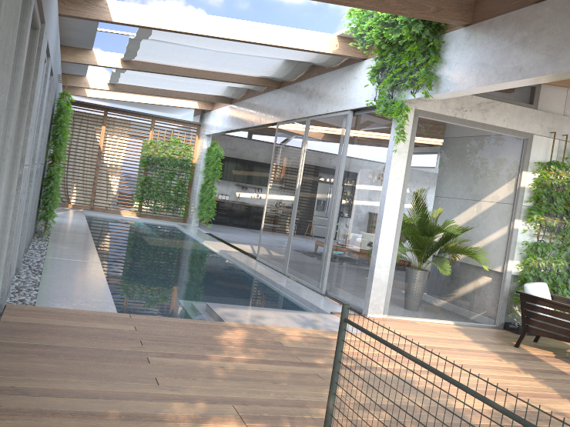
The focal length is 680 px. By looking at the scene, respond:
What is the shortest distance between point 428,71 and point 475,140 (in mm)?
1637

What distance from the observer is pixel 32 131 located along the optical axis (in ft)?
21.0

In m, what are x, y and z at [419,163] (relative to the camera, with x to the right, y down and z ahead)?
(1.70, -0.63, 8.60)

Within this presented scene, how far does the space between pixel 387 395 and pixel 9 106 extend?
333cm

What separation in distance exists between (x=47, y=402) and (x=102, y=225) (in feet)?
42.9

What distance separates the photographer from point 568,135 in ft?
30.2

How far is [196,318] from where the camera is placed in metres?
7.22

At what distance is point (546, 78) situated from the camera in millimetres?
5936

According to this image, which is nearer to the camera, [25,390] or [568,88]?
[25,390]

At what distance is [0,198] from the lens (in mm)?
4616

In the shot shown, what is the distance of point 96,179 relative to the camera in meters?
20.4

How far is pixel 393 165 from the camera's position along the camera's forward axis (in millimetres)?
8433

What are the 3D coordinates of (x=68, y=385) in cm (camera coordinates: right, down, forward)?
(-132, 105, 422)

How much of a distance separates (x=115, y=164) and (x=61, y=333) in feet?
53.4

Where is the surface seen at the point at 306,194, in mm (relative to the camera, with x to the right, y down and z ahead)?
(363, -317, 11217)

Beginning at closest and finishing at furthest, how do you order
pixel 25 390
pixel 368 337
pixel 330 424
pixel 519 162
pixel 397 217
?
1. pixel 330 424
2. pixel 25 390
3. pixel 368 337
4. pixel 397 217
5. pixel 519 162

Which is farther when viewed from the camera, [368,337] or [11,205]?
[368,337]

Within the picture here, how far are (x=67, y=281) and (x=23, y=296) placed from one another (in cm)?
118

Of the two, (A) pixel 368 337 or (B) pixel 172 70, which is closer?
(A) pixel 368 337

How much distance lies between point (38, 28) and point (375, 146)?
481 cm

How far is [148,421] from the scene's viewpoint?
150 inches

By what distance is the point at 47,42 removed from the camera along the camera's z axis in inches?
260

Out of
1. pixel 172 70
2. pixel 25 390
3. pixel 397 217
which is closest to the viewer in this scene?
pixel 25 390
